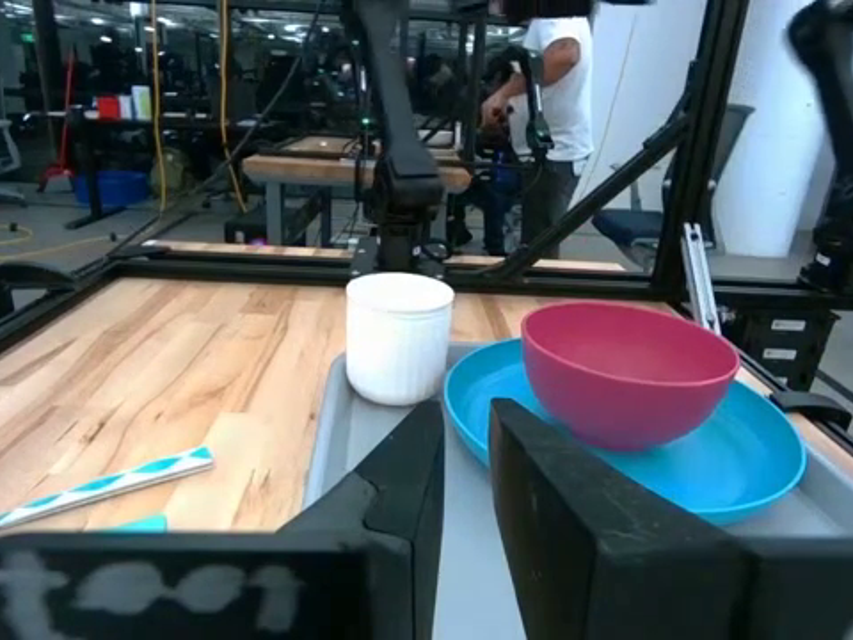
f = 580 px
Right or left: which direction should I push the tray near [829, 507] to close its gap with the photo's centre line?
Left.
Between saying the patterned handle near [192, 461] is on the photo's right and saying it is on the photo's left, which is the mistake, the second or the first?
The first.
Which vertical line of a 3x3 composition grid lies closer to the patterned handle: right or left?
Left.
